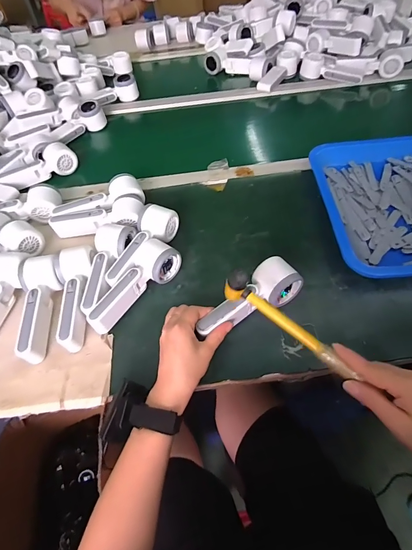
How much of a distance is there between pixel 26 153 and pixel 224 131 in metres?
0.57

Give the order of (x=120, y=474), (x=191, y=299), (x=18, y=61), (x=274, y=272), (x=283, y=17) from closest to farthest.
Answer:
(x=120, y=474), (x=274, y=272), (x=191, y=299), (x=18, y=61), (x=283, y=17)

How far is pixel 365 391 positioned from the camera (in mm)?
322

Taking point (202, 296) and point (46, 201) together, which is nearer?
point (202, 296)

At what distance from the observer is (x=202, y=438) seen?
65.3 cm

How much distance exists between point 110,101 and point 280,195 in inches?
22.81

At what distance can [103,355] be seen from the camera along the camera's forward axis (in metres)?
0.45

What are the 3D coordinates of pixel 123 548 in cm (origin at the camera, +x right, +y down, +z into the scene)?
(-8.0, 26.5, 30.6)

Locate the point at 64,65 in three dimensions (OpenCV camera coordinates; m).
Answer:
(-0.401, -0.593, 0.896)

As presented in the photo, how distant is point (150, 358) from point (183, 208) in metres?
0.30

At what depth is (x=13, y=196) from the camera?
2.150 feet

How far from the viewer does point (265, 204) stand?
605mm

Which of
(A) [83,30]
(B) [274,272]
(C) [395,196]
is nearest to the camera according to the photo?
(B) [274,272]

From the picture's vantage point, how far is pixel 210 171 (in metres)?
0.67

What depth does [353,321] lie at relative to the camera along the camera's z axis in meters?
0.45

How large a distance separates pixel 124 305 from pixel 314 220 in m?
0.37

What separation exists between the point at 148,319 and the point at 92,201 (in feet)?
0.85

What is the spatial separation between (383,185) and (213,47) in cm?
72.5

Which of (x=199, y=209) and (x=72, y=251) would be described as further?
(x=199, y=209)

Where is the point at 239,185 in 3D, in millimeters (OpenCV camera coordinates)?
(67, -181, 640)

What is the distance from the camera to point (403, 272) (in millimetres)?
466

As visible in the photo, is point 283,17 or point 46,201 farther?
point 283,17

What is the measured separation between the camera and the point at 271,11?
0.99 meters
